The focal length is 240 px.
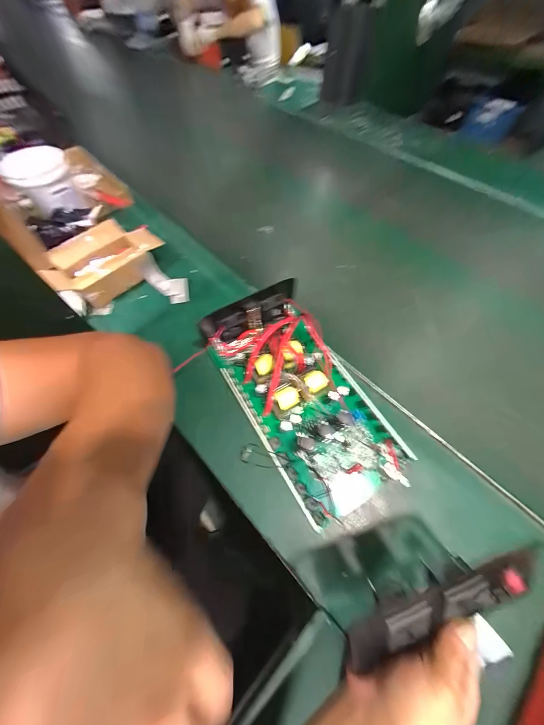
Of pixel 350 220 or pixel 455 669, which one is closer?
pixel 455 669

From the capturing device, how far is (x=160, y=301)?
0.51 meters

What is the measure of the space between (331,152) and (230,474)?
139.9 cm

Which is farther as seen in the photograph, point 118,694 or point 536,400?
point 536,400

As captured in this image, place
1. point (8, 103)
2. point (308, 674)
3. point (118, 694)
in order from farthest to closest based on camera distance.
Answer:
point (8, 103) → point (308, 674) → point (118, 694)

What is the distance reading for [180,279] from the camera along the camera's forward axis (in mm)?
513

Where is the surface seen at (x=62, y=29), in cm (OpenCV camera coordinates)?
(-134.3, -213.8, 155.3)

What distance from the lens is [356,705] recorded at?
0.20 meters

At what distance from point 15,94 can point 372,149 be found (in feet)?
4.55

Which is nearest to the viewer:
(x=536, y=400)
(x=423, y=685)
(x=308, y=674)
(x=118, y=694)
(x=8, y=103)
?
(x=118, y=694)

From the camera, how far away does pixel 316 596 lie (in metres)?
0.29

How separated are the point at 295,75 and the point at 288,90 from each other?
12.9 cm

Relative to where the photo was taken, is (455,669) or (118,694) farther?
(455,669)

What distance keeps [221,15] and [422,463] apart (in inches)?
89.06

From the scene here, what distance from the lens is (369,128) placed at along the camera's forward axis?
0.95m

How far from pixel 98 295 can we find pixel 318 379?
0.45m

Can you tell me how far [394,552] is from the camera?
30.9cm

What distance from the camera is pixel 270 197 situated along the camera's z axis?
152.8 cm

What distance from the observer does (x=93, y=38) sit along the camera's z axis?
1418 millimetres

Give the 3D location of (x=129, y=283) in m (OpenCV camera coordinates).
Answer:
(-0.296, -0.164, 0.502)

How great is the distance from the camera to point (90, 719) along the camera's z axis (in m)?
0.08

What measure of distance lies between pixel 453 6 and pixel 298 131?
2.297 ft

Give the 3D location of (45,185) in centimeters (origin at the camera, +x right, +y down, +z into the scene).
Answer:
(-49.4, -38.6, 52.7)
